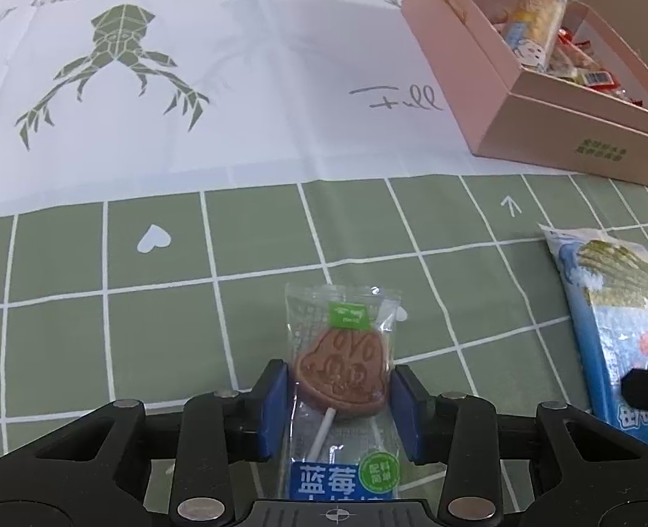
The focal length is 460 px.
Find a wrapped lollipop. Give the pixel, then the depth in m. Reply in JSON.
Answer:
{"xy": [342, 369], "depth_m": 0.145}

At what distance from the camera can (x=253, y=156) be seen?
22.7 cm

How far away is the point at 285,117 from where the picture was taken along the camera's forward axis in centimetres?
24.8

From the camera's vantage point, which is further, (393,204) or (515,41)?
(515,41)

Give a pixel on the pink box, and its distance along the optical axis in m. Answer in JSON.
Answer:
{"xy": [573, 118], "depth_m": 0.240}

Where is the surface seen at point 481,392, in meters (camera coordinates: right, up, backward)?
(0.066, -0.054, -0.181)

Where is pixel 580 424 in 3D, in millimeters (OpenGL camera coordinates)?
(52, -33, -79)

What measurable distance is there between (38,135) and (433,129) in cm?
23.2

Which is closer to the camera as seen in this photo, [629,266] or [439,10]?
[629,266]

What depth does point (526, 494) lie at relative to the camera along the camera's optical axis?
0.493ft

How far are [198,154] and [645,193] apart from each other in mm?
328

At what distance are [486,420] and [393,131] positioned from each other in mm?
206

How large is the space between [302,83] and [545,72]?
175mm

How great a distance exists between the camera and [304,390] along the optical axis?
14.1 centimetres

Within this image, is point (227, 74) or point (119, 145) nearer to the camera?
point (119, 145)

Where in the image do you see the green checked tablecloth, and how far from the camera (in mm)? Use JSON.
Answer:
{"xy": [27, 302], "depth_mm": 160}

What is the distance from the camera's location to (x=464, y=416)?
0.291ft

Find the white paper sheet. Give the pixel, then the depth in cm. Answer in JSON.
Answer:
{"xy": [211, 74], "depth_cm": 25.9}

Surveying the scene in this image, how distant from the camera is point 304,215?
0.698ft

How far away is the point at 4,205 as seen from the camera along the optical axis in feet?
0.595

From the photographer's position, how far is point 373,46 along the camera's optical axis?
1.030 feet
